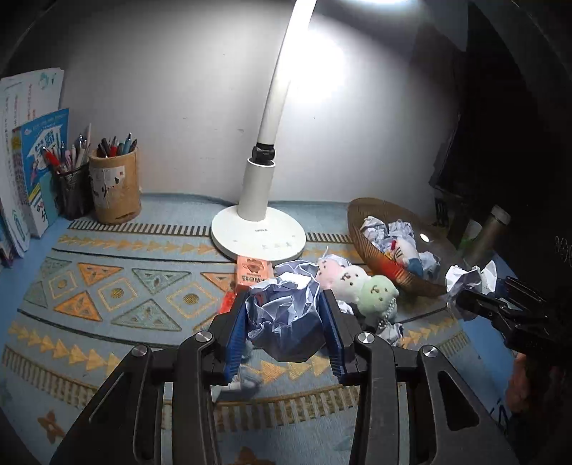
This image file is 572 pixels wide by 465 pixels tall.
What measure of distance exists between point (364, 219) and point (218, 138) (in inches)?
12.45

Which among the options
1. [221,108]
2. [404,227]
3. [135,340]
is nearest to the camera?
[135,340]

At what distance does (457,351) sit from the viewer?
0.239 meters

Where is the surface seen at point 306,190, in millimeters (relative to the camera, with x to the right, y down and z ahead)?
(49, -104, 459)

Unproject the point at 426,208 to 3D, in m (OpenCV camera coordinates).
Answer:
(0.437, -0.093, 0.567)

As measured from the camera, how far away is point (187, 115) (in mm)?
317

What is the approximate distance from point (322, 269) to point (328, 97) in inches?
12.47

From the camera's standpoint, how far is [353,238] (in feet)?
1.124

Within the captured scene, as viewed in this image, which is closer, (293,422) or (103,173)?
(293,422)

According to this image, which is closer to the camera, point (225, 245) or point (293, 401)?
point (293, 401)

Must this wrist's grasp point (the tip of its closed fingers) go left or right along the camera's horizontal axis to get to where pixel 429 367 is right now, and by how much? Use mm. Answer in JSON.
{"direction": "right", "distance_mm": 50}

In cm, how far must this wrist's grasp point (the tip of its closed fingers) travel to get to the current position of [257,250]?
19.4

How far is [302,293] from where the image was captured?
0.377ft

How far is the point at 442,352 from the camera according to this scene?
238 mm

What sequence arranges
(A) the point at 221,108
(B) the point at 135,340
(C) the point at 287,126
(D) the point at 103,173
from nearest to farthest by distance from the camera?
(B) the point at 135,340
(D) the point at 103,173
(A) the point at 221,108
(C) the point at 287,126

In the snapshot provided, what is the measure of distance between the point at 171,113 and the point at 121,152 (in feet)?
0.365

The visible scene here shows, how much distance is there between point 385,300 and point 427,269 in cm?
17.9

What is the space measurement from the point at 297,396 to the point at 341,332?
0.150 m

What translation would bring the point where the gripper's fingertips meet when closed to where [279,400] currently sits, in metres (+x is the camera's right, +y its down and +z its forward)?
(-0.003, 0.119, 0.038)

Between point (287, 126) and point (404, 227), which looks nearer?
point (287, 126)

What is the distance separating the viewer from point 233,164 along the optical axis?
1.291ft

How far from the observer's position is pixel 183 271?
27.3cm

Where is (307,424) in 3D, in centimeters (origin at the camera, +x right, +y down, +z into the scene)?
(2.2, 17.3, 15.2)

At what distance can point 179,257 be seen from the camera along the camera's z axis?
29.1cm

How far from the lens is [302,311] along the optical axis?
10.7 cm

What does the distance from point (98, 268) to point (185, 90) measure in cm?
31.7

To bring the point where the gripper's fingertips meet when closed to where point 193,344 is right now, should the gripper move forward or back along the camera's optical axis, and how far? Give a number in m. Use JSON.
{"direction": "back", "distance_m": 0.059}
